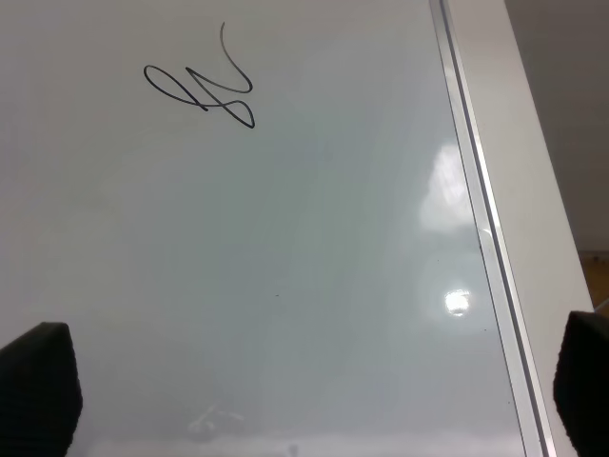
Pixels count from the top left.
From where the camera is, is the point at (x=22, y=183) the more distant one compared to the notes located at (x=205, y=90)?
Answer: No
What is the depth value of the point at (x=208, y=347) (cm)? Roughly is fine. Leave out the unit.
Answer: 37
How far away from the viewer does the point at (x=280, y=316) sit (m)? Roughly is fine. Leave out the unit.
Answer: 0.38
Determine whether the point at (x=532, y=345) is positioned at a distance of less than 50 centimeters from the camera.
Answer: Yes
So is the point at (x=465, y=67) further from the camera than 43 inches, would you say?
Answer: No
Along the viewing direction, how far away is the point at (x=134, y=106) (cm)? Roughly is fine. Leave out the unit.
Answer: 47
